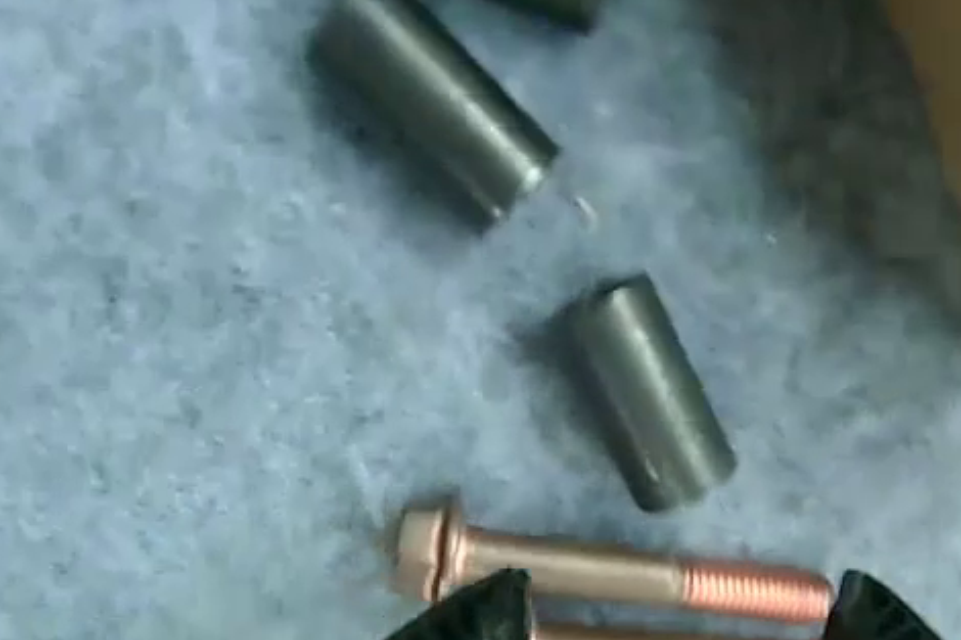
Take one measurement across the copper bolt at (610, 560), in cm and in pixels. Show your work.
Real size: about 7.1 cm
Edge pixels: (397, 548), (809, 572)
Size in pixels = sqrt((809 - 397)^2 + (572 - 548)^2) = 413 px
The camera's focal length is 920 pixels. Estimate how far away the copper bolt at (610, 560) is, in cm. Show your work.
Depth = focal length * real size / size in pixels = 920 * 7.1 / 413 = 15.8 cm
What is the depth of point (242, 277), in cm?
14.5
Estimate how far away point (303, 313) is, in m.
0.15
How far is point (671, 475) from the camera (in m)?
0.14
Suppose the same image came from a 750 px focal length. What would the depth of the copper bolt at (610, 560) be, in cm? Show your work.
Depth = focal length * real size / size in pixels = 750 * 7.1 / 413 = 12.9 cm
